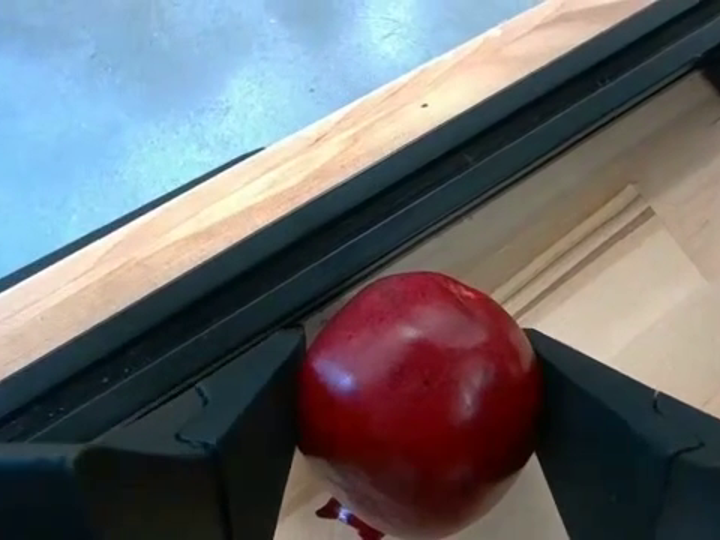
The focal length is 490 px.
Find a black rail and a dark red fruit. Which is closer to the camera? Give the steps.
Black rail: pixel (378, 195), depth: about 11.5 cm
Dark red fruit: pixel (419, 393), depth: about 8.1 cm
Depths: 8.1 < 11.5
Closer to the camera: dark red fruit
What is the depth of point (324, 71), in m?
1.064
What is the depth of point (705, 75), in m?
0.160
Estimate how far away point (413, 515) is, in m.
0.082
